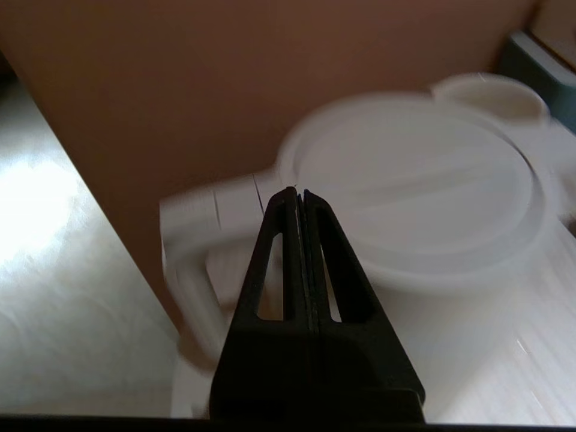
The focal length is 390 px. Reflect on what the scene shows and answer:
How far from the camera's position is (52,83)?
1.376ft

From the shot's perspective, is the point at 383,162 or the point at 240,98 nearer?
the point at 383,162

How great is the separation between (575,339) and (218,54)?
0.424 metres

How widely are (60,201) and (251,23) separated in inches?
56.92

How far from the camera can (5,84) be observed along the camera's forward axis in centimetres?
222.9

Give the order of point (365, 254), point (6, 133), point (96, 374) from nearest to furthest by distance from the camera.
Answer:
1. point (365, 254)
2. point (96, 374)
3. point (6, 133)

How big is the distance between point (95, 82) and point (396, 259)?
16.53 inches

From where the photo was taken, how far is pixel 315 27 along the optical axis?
16.96 inches

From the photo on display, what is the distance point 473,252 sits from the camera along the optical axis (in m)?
0.142

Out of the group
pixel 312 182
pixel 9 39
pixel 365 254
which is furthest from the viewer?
pixel 9 39

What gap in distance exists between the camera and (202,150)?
522 millimetres

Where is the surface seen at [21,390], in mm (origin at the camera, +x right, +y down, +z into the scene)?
(-746, 489, 1045)

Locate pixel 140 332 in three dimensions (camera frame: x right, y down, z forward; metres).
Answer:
(-0.439, 0.347, 1.142)

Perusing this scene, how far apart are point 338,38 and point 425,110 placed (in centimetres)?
28.9

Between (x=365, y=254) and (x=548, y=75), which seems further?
(x=548, y=75)

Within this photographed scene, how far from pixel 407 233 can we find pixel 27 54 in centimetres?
43.5

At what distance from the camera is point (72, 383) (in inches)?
41.31

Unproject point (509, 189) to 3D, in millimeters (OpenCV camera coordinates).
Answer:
(88, -11, 160)

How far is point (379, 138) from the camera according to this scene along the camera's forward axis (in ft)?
0.598

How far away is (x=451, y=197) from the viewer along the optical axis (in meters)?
0.159

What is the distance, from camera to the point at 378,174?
16.7cm

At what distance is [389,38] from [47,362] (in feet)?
3.980

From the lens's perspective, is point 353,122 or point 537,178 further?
point 353,122
